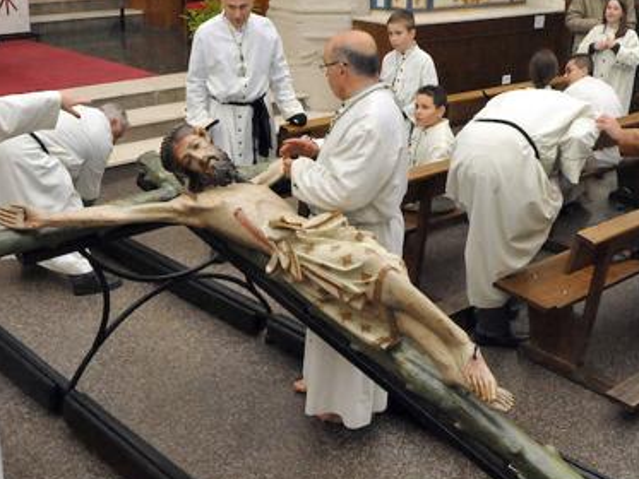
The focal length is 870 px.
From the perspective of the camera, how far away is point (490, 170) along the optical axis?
14.6 ft

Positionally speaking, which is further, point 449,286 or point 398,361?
point 449,286

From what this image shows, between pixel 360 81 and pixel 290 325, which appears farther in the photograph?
pixel 290 325

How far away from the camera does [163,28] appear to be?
11.9 metres

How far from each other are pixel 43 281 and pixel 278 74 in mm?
1988

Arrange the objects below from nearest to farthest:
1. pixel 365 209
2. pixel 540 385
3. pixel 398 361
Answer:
pixel 398 361, pixel 365 209, pixel 540 385

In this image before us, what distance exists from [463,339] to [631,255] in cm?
310

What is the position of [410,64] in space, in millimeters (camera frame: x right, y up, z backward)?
(645, 1247, -6140)

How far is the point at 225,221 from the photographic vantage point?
2.92 m

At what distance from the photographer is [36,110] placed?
3.37m

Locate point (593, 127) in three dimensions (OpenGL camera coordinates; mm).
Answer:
(1475, 604, -4639)

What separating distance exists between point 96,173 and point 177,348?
1.42 meters

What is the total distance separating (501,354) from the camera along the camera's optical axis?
15.0ft

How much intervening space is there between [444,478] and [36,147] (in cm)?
293

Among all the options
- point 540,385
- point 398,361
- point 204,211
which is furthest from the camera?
point 540,385

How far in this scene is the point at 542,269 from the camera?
462cm

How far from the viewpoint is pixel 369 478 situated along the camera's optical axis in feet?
11.7

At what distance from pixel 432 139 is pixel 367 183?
2244mm

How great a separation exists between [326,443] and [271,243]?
1.37 m

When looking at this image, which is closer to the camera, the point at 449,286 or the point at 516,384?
the point at 516,384

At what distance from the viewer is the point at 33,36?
10253 mm

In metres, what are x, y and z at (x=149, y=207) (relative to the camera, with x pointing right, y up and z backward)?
(-0.58, 0.11, -2.98)

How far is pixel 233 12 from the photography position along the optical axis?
17.5 ft
